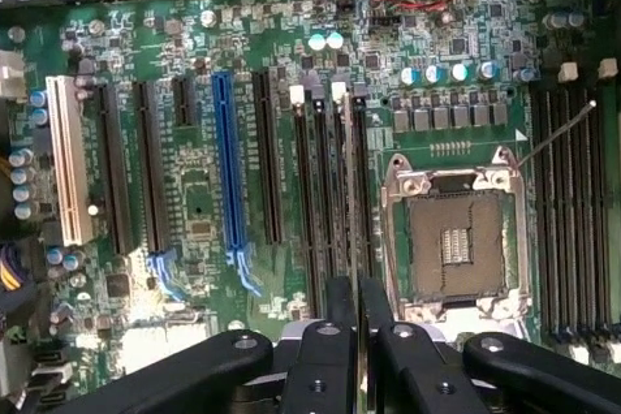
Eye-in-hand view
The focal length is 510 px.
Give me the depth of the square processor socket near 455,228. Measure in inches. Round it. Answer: Roughly 11 inches.
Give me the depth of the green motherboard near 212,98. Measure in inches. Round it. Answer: Roughly 11 inches.
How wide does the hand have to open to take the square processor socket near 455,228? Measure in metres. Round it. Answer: Roughly 0.05 metres.
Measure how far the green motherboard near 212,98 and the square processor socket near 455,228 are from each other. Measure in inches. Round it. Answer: Roughly 6 inches.
